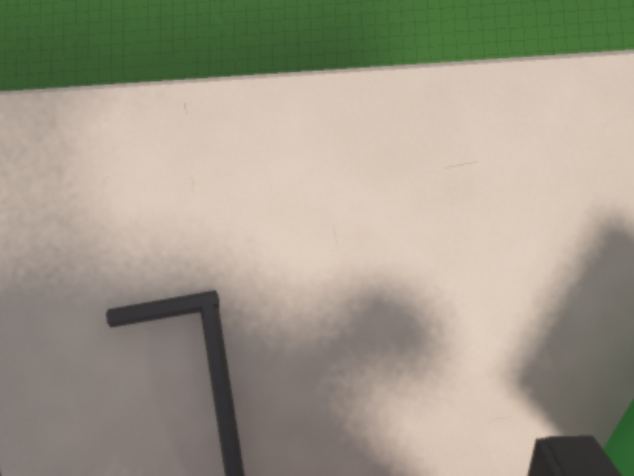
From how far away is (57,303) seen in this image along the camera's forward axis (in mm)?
194

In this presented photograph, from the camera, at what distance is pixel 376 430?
184 mm

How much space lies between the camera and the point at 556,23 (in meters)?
1.132

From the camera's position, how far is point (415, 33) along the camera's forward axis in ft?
3.754

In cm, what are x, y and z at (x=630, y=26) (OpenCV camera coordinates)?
(49.8, -33.6, 112.5)

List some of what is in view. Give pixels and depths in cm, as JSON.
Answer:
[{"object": "hex key", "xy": [223, 421], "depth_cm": 18.2}]

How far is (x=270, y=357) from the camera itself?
7.41 inches

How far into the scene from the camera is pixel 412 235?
191mm

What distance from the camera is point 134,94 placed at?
201 millimetres

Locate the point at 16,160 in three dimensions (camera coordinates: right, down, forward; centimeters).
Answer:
(-9.0, -2.3, 20.0)

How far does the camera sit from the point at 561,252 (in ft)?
0.616
